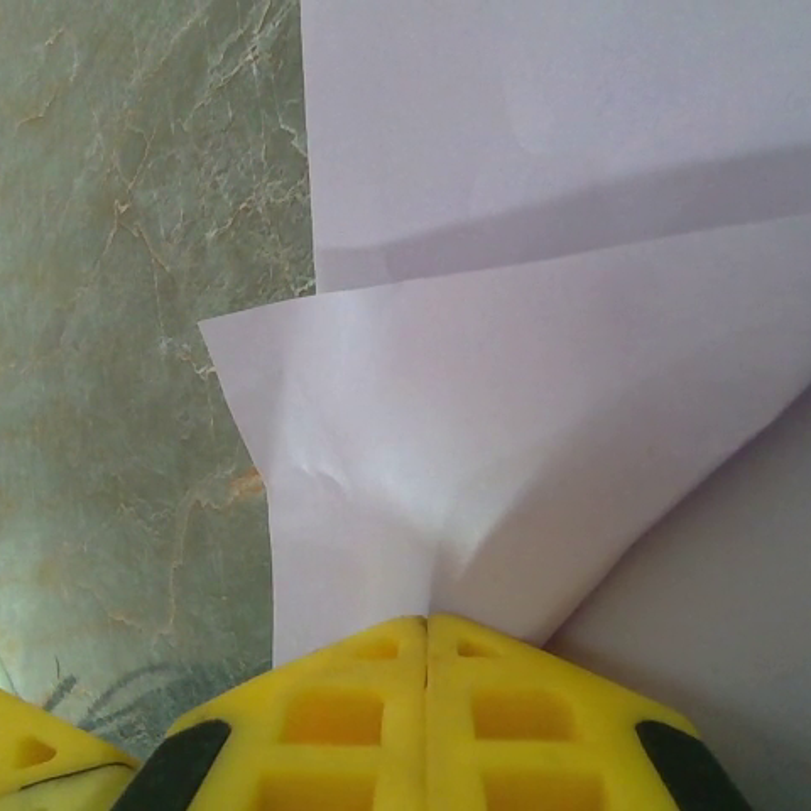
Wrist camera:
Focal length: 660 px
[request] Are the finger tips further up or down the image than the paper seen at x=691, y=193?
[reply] down
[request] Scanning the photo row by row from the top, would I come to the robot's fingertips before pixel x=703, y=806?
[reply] yes
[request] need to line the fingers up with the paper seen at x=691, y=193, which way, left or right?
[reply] right
